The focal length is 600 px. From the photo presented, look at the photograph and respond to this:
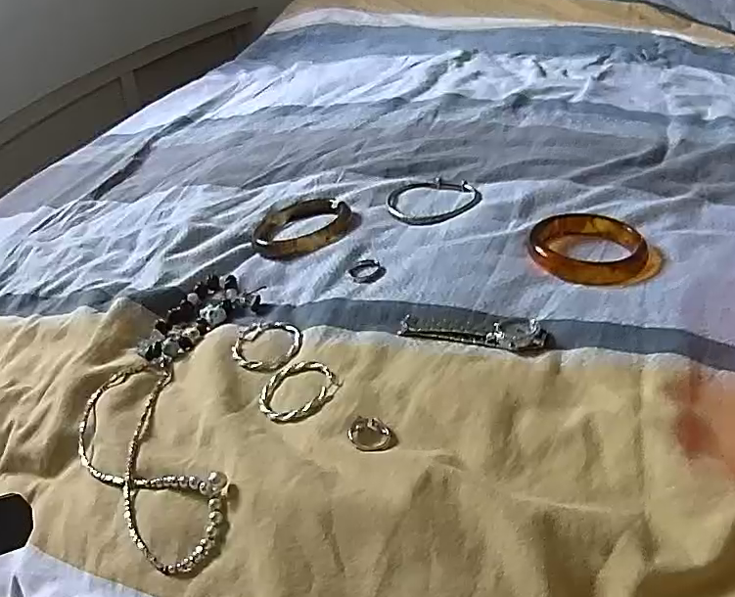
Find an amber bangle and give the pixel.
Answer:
(592, 249)

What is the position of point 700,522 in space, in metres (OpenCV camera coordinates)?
(0.118, 0.078, 0.181)

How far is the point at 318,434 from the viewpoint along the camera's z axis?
0.264m

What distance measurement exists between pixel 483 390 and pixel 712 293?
0.512ft

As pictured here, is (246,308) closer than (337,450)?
No

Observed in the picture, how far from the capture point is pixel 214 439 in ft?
0.889

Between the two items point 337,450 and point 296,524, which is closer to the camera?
point 296,524

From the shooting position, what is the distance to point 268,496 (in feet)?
0.761

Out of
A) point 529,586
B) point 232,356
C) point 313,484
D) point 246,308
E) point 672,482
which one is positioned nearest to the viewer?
point 529,586

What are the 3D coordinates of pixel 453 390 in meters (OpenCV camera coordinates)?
(0.039, 0.042, 0.271)

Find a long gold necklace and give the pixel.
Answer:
[164,485]

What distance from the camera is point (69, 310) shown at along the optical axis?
1.430 ft

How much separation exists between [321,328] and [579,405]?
151 mm

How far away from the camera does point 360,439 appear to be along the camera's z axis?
0.256 meters

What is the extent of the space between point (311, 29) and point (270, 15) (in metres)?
0.929

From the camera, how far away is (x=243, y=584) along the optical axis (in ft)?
0.681

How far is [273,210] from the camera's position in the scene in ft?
1.590

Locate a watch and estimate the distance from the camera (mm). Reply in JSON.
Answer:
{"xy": [480, 332], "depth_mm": 306}

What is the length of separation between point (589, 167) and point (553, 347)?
24.7cm

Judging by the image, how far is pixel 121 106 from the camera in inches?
67.44
